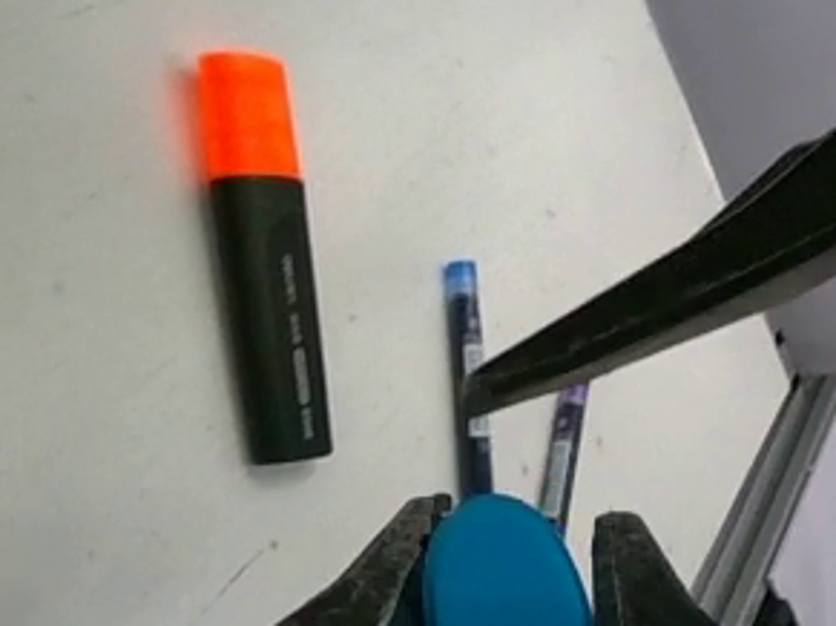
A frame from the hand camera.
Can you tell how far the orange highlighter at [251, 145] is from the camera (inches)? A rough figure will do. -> 11 inches.
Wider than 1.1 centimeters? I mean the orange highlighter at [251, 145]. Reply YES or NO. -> YES
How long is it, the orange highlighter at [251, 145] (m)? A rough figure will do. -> Probably 0.10 meters.
